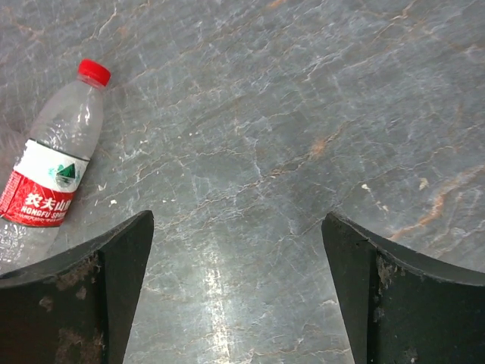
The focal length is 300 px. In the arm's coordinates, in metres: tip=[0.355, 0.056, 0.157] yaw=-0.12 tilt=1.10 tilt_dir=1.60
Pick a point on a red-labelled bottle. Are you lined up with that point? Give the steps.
Red-labelled bottle: at (49, 174)
Where the gripper would land, going straight down: (279, 228)
Gap right in the picture ≈ -0.222 m
Gap up in the picture ≈ 0.055 m
Picture right, in the arm's axes = (cos(yaw), sin(yaw)) = (cos(-0.12), sin(-0.12)) = (0.993, -0.120)
Picture up, in the arm's axes = (-sin(yaw), cos(yaw)) = (0.120, 0.993)
Move = gap right * picture right + gap up * picture up = -0.222 * (0.993, -0.120) + 0.055 * (0.120, 0.993) = (-0.214, 0.081) m
Target = tip + move = (0.355, 0.056) + (-0.214, 0.081) = (0.141, 0.137) m
Distance to move = sqrt((-0.214)^2 + 0.081^2) = 0.229 m
Lined up (within 0.02 m)? 0.229 >= 0.02, so no
